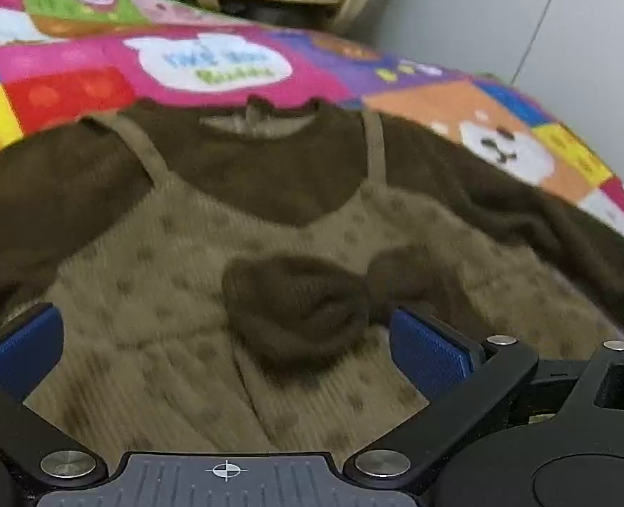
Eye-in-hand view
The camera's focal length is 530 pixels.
How far apart, point to point, are the surface at (387, 121) and the surface at (318, 23)?
=> 70.8 cm
If I'm looking through this camera, how far away is the surface at (318, 23)?
=> 101.9 cm
Which is farther from the spot the photo was taken from, the surface at (486, 84) or the surface at (500, 50)?
=> the surface at (500, 50)
Compute the norm of the vector from the surface at (227, 412) to the surface at (437, 209).
=> 19.5 cm
